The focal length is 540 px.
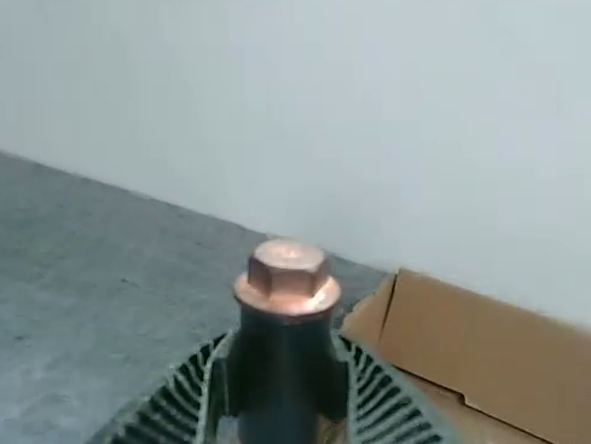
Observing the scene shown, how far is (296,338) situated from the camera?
4.08 inches

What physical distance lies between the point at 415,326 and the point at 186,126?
8.78 inches

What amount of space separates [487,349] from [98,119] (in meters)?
0.34

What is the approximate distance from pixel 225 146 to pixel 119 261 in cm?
10.6

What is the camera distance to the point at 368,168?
33.7cm

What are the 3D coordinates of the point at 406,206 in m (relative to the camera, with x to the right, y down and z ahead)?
(0.069, -0.010, 0.335)

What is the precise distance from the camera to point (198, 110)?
385mm

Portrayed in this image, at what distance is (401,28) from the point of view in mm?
291

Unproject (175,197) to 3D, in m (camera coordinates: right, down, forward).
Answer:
(-0.094, -0.019, 0.434)

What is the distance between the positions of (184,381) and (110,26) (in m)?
0.35

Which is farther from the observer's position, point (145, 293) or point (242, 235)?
point (242, 235)

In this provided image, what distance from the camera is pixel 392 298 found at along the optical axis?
0.903 ft

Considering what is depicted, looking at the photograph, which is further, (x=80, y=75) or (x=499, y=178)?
(x=80, y=75)

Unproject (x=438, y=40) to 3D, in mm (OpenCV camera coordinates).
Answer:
(74, -94, 284)

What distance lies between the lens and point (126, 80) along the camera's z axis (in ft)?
1.33

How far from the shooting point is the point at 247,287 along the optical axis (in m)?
0.11

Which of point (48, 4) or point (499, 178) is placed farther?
point (48, 4)

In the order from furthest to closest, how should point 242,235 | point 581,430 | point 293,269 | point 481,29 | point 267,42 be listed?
point 242,235 → point 267,42 → point 481,29 → point 581,430 → point 293,269

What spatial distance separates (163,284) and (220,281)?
1.38 inches

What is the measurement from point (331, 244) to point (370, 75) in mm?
121

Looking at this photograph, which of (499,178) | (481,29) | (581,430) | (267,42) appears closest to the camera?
(581,430)

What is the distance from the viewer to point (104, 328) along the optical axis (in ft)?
1.02

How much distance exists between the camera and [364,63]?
0.31 metres
